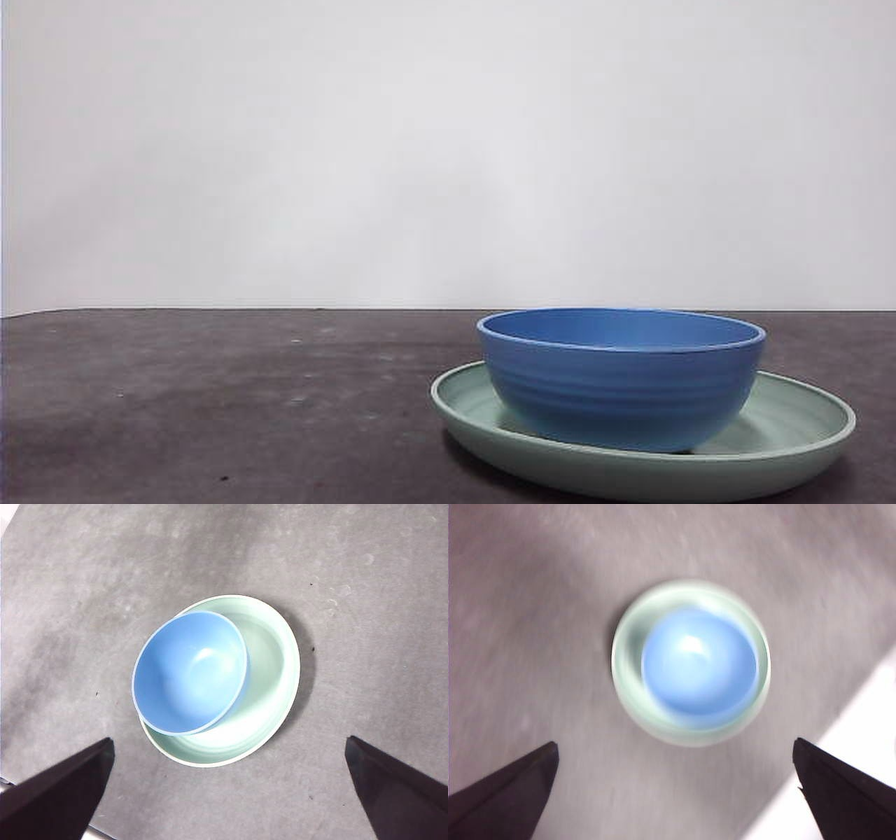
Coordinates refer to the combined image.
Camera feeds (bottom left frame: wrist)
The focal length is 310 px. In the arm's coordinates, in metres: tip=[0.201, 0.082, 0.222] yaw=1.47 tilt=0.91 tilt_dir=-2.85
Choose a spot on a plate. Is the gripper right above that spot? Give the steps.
Plate: pixel (270, 673)
Going straight down, the gripper lands at: (328, 791)
Gap right in the picture ≈ -0.046 m
Gap up in the picture ≈ 0.125 m
Picture right, in the arm's axes = (cos(yaw), sin(yaw)) = (cos(1.47), sin(1.47)) = (0.101, 0.995)
Picture up, in the arm's axes = (-sin(yaw), cos(yaw)) = (-0.995, 0.101)
Move = gap right * picture right + gap up * picture up = -0.046 * (0.101, 0.995) + 0.125 * (-0.995, 0.101) = (-0.129, -0.033) m
New position = tip + move = (0.201, 0.082) + (-0.129, -0.033) = (0.072, 0.049) m
Distance to move = sqrt((-0.129)^2 + (-0.033)^2) = 0.133 m
Lined up (within 0.02 m)? 0.133 >= 0.02, so no
